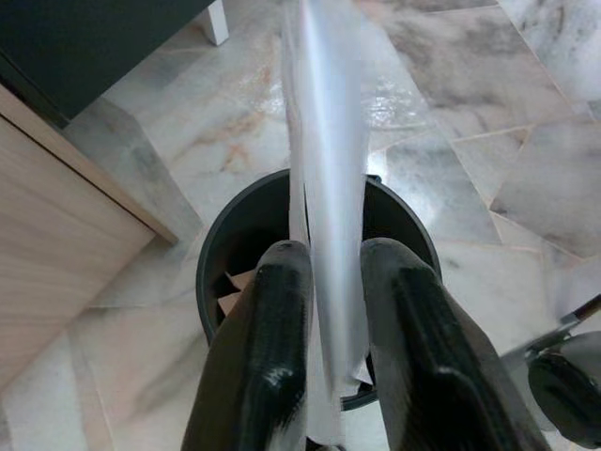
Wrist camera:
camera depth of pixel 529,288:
723 millimeters
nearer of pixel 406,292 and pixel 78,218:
pixel 406,292
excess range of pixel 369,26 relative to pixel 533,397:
497 millimeters
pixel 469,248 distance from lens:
736 millimeters
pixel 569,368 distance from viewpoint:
325 millimeters
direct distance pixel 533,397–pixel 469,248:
393 millimeters
